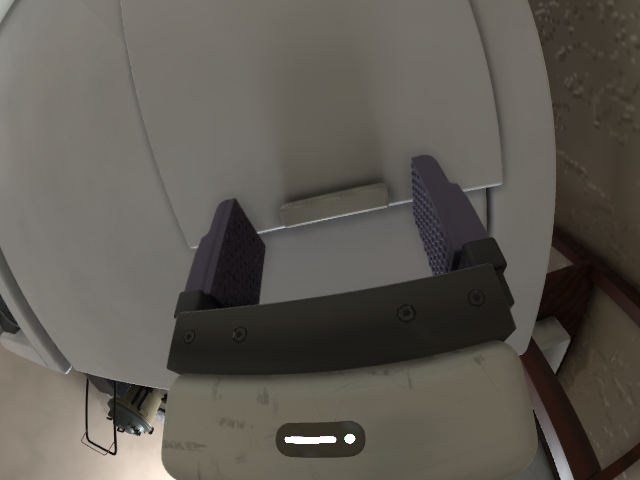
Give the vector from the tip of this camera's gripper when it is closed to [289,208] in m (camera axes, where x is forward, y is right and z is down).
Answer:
(0.018, -0.021, -0.001)

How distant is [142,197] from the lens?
0.173 m

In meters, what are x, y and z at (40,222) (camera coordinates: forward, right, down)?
(0.197, -0.323, -0.020)

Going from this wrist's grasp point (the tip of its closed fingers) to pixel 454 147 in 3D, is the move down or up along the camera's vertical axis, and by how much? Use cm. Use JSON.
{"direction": "up", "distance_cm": 3.6}

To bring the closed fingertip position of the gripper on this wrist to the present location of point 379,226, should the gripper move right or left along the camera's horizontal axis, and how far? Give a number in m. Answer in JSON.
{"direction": "right", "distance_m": 0.033}

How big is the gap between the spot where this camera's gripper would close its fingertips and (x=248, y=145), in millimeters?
61

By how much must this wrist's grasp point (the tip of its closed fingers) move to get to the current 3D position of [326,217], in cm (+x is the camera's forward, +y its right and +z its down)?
(1.8, -0.1, 0.4)

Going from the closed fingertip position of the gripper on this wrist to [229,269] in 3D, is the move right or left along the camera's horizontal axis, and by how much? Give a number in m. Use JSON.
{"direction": "left", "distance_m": 0.041}

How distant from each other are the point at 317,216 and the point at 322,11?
116 millimetres

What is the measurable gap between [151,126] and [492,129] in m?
0.211

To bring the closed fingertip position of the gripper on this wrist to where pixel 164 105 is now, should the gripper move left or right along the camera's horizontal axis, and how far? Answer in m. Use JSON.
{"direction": "left", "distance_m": 0.102}

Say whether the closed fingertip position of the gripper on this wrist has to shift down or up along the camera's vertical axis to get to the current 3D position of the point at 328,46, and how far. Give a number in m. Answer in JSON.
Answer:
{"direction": "up", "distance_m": 0.086}

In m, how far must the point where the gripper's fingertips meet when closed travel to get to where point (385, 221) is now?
0.051

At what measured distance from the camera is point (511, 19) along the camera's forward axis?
0.100 m

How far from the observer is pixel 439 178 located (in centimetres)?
9.5

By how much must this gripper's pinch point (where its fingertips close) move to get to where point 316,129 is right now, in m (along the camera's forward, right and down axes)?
(0.010, -0.006, -0.044)

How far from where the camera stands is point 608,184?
284 millimetres

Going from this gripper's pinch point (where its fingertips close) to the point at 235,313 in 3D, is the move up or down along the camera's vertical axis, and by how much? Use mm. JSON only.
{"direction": "down", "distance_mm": 37}

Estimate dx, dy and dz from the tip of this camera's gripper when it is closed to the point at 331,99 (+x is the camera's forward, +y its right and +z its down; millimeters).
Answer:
(2, 2, -59)

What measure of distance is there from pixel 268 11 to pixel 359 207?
0.124 m
